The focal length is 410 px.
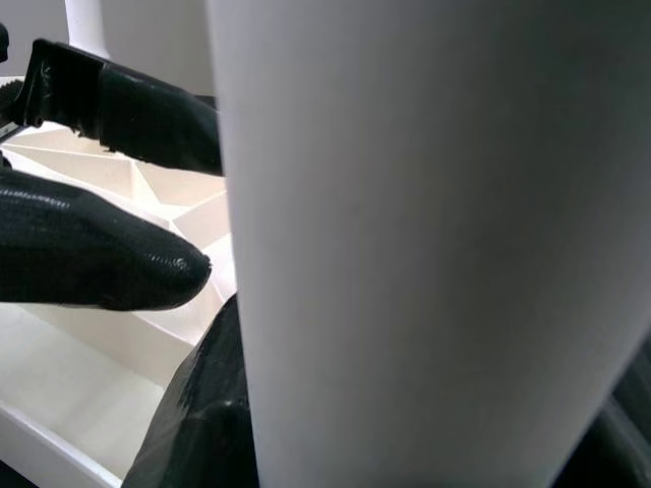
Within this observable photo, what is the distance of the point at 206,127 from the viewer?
0.444 ft

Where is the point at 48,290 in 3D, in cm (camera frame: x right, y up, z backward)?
(-5.3, -1.0, -7.9)

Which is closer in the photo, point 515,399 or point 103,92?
point 515,399

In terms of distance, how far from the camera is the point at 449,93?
1.64 inches

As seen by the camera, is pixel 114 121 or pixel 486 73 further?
pixel 114 121

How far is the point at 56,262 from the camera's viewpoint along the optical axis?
7.6 centimetres

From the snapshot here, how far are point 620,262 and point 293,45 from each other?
0.152 ft

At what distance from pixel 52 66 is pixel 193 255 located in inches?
3.42

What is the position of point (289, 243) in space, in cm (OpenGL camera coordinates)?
(-0.5, -0.1, -5.3)

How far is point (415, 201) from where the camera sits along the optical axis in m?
0.046

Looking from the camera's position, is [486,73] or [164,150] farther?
[164,150]

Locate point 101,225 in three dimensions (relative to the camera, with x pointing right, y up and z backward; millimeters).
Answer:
(-42, 2, -77)

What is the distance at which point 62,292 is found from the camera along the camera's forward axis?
0.080 metres

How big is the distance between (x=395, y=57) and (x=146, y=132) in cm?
11.6

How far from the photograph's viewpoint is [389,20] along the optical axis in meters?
0.040

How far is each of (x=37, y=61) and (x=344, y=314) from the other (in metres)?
0.129

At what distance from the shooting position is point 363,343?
0.054 metres

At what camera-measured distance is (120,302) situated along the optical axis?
0.084 m

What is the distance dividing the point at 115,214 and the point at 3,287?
24 mm

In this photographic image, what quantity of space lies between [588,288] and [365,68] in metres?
0.038

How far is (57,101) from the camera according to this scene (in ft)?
0.420
